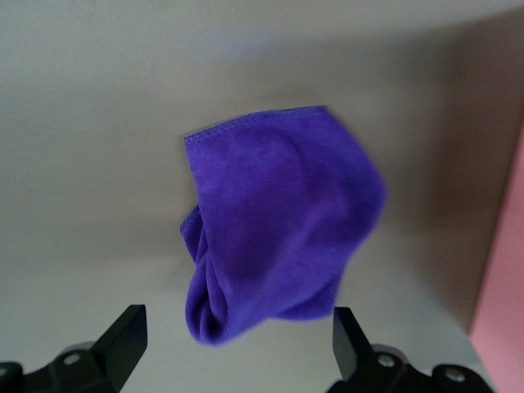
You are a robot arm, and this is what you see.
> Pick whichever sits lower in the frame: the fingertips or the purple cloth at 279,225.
The fingertips
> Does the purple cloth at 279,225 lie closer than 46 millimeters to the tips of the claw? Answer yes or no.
No
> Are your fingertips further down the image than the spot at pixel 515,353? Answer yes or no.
No
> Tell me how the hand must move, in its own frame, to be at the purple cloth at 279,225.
Right 22 millimeters, up 34 millimeters, forward 58 millimeters
